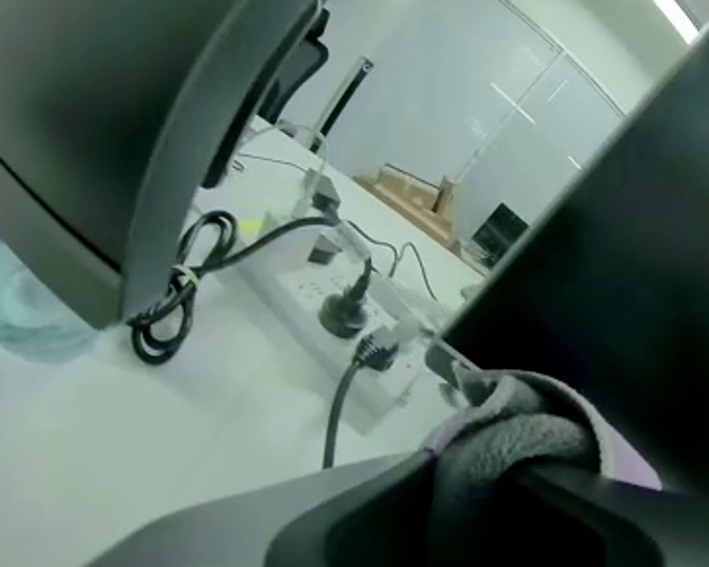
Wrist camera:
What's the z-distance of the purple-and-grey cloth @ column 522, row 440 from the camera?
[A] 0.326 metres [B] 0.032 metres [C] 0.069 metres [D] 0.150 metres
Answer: [C] 0.069 metres
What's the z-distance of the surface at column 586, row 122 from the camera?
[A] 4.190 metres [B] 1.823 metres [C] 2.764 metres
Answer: [B] 1.823 metres
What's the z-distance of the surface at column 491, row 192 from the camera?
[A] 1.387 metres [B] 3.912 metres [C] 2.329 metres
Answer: [C] 2.329 metres
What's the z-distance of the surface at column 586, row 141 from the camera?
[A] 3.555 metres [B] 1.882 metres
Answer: [B] 1.882 metres
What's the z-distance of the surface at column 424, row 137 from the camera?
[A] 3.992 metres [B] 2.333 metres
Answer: [B] 2.333 metres
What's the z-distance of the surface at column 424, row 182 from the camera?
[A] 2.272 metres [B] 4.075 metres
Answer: [A] 2.272 metres
